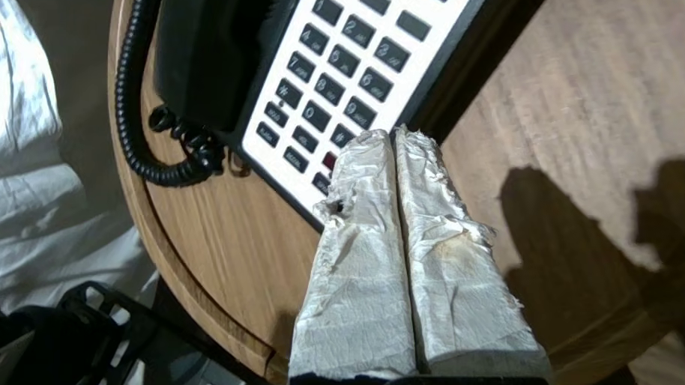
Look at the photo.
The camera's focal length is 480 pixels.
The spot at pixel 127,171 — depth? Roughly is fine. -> 36cm
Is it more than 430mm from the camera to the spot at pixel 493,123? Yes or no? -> no
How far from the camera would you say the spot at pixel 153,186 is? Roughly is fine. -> 36cm
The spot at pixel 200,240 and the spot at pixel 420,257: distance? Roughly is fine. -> 27cm
